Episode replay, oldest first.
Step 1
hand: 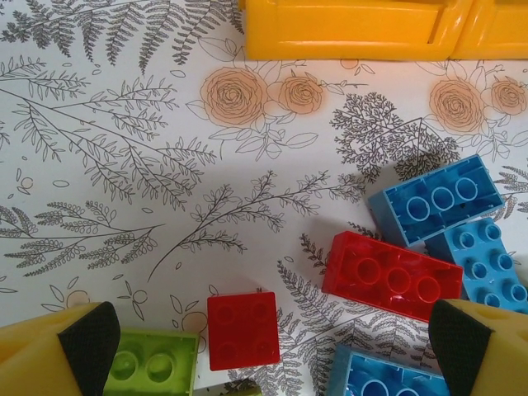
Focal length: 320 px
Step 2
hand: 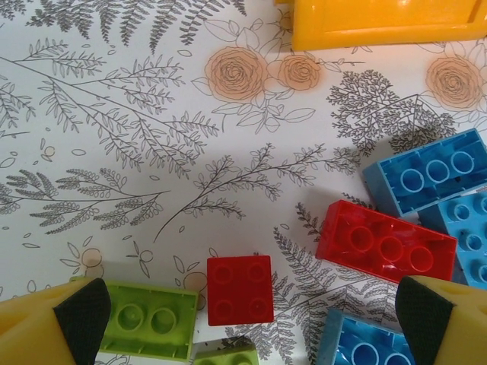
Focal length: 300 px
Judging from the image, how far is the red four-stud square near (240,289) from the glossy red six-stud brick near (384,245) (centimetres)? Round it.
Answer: About 8 cm
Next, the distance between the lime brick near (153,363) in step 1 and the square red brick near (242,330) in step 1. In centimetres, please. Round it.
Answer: About 4 cm
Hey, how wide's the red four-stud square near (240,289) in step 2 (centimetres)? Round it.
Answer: About 3 cm
